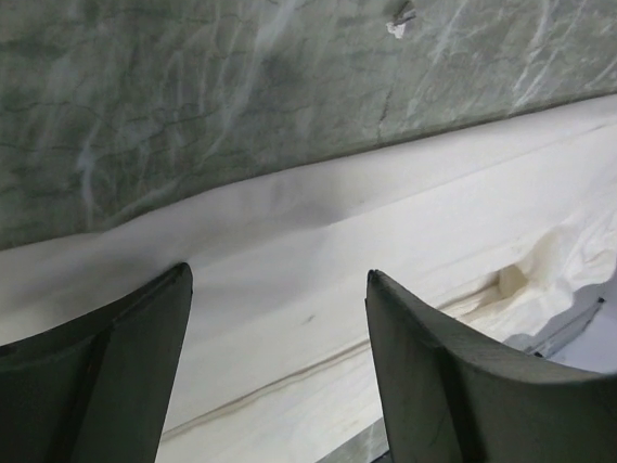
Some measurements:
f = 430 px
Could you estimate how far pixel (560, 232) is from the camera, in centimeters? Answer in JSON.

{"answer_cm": 34}

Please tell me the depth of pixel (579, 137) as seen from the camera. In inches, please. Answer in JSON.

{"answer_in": 11}

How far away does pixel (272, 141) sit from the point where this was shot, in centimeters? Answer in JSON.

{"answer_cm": 14}

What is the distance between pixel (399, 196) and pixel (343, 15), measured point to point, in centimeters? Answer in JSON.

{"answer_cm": 9}

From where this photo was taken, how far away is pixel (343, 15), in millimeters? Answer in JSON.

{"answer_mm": 132}

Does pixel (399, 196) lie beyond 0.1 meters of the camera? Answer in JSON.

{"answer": true}

